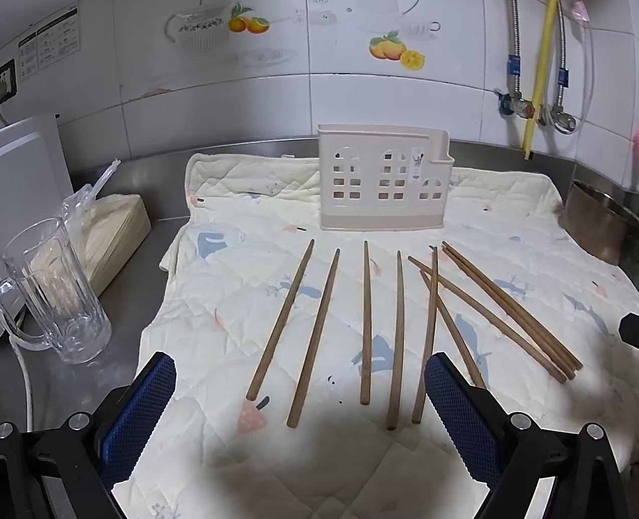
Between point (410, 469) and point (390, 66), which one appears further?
point (390, 66)

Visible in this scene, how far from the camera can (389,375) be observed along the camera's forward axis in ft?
0.772

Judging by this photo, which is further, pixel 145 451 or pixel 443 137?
pixel 443 137

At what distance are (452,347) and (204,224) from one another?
0.363 metres

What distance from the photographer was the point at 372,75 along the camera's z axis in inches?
17.62

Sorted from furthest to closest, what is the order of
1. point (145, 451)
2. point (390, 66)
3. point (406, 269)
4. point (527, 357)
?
point (390, 66), point (406, 269), point (527, 357), point (145, 451)

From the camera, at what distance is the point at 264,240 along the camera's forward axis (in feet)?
1.372

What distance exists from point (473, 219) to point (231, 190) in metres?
0.408

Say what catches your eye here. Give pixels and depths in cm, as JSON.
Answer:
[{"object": "quilt", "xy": [523, 255], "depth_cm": 38.5}, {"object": "holder", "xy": [382, 185], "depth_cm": 40.6}]

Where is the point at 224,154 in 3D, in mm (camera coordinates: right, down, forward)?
(-153, -173, 468)

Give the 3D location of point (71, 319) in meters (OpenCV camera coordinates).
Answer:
(-0.252, 0.059, 0.236)

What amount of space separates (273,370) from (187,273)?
0.592 feet

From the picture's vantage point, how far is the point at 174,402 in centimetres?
20.6

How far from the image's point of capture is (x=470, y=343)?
10.18 inches

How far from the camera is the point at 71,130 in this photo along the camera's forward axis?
1.340ft

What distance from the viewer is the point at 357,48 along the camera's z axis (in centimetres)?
41.9

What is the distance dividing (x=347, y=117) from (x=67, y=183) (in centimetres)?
49.5

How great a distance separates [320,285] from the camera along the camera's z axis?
0.337m
